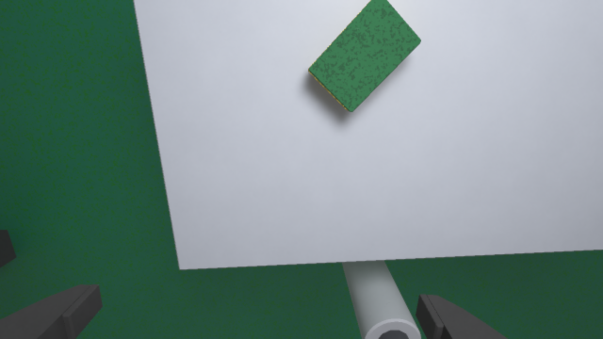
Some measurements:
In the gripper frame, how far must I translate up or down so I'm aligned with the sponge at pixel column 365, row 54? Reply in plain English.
Just 9.6 cm up.
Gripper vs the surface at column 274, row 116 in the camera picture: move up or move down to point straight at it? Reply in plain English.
I'd say up.
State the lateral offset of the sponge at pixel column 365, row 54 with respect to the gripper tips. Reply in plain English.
8.9 cm right.
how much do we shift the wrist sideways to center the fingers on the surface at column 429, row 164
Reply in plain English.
Estimate: 19.1 cm right.
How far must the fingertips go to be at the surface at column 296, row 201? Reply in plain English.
About 32.6 cm straight-line.
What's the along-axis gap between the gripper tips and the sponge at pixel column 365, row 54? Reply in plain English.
That'd be 28.5 cm.
